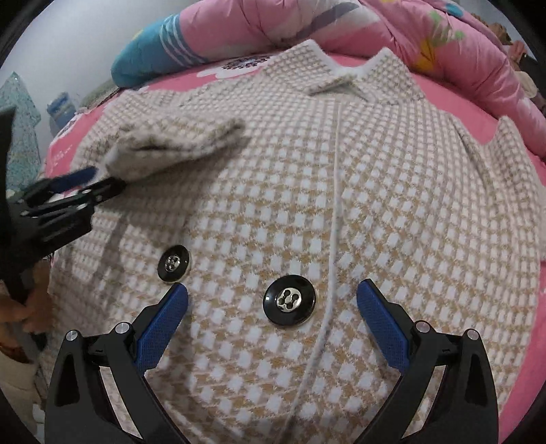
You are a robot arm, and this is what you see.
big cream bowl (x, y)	not in view
est. distance the spot at (178, 248) to the black button at (289, 301)	3.0 inches
coat (x, y)	(392, 178)
